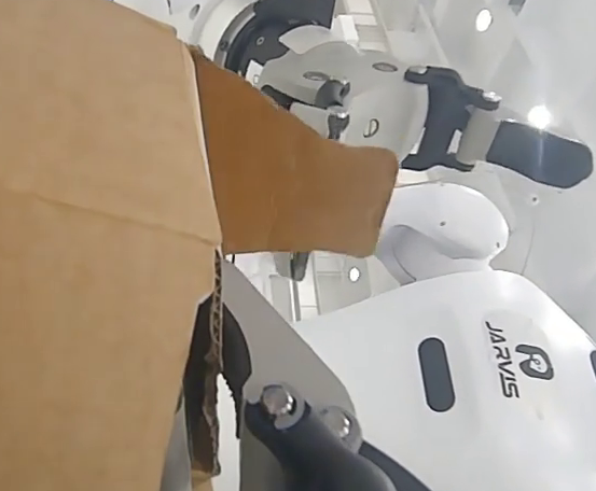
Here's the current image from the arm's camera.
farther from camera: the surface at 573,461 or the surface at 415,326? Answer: the surface at 415,326
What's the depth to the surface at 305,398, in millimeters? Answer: 92 mm
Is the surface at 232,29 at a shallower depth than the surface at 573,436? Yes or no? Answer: yes
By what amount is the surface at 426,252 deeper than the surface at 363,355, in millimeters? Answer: 112 mm
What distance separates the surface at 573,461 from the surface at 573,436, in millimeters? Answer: 20 mm
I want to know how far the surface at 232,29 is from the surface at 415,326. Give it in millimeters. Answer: 338 mm
